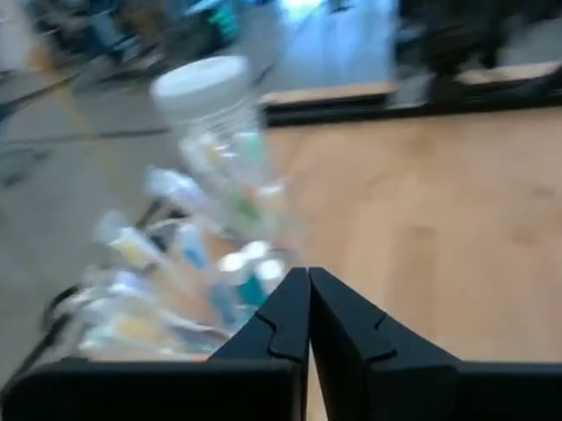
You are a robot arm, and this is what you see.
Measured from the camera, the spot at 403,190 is 51.0 cm away.
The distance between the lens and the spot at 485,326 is 33.9 cm.
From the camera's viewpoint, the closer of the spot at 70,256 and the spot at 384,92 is the spot at 384,92.
